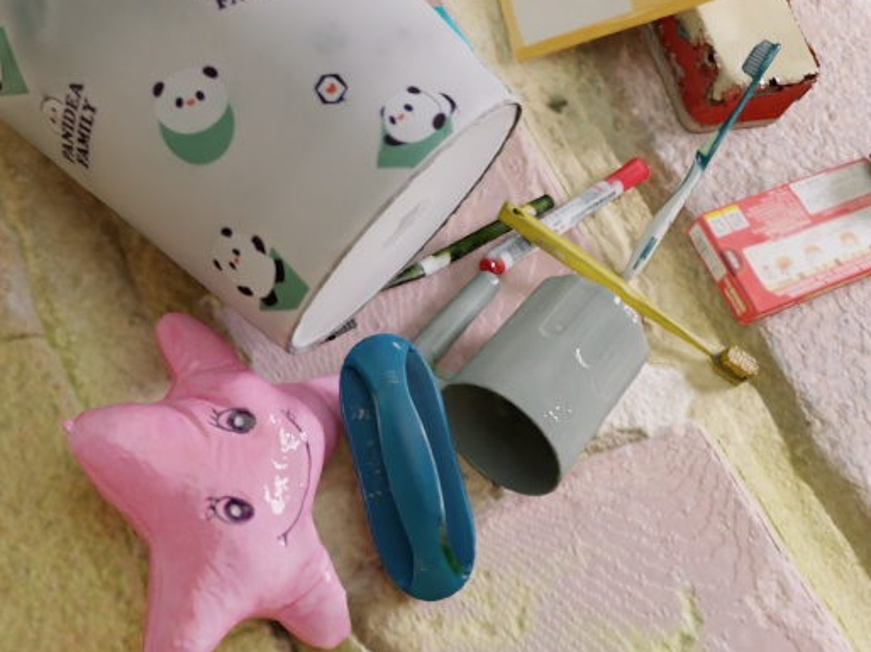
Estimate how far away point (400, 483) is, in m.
0.799
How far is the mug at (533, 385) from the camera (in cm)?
90.1
